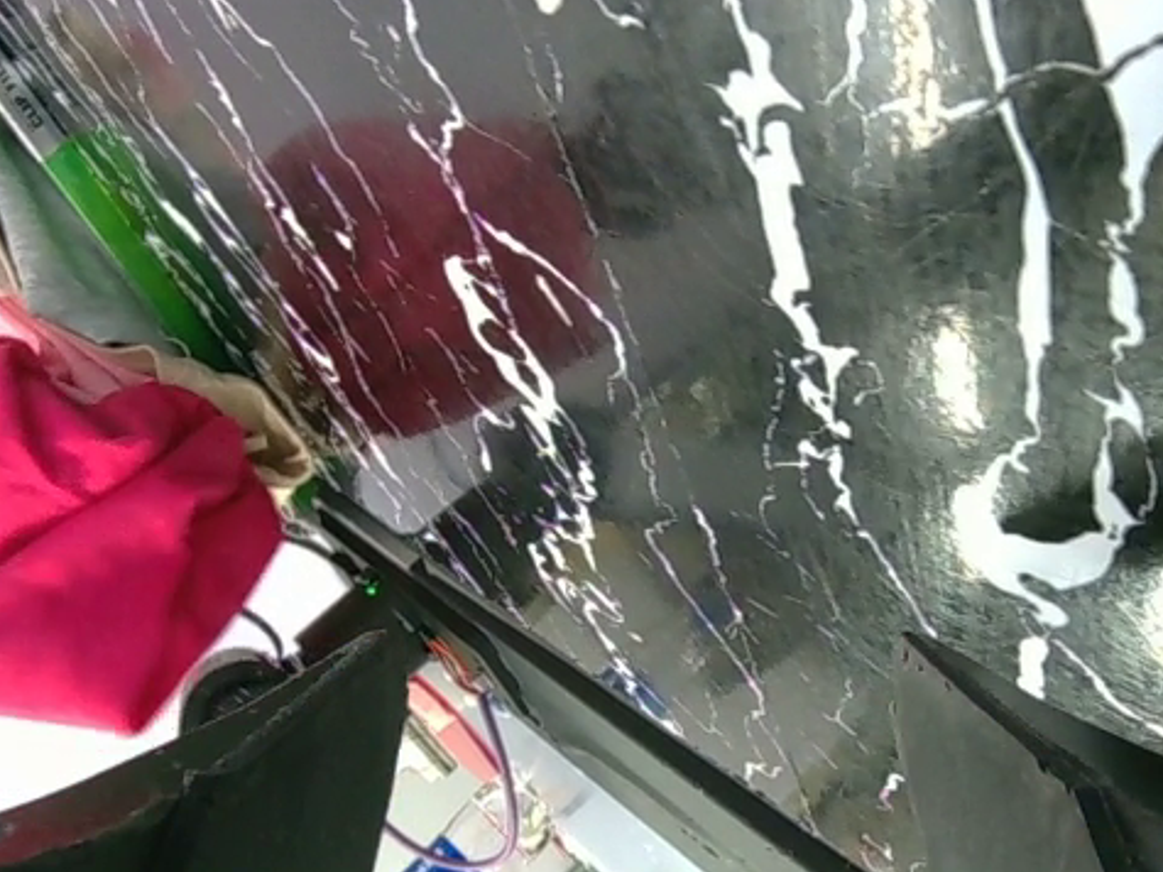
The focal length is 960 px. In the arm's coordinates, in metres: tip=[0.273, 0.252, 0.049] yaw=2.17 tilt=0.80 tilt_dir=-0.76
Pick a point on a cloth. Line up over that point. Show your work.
Cloth: at (59, 545)
Going straight down, the gripper lands at: (809, 493)
Error right in the picture: about -0.295 m
Error up in the picture: about -0.224 m
Picture right, in the arm's axes = (cos(yaw), sin(yaw)) = (cos(2.17), sin(2.17)) = (-0.564, 0.826)
Picture up, in the arm's axes = (-sin(yaw), cos(yaw)) = (-0.826, -0.564)
Move = error right * picture right + error up * picture up = -0.295 * (-0.564, 0.826) + (-0.224) * (-0.826, -0.564) = (0.351, -0.117) m
Goal = tip + move = (0.273, 0.252) + (0.351, -0.117) = (0.624, 0.135) m
Length of the move = sqrt(0.351^2 + (-0.117)^2) = 0.370 m
Lined up to begin with (within 0.02 m)? 0.370 >= 0.02, so no
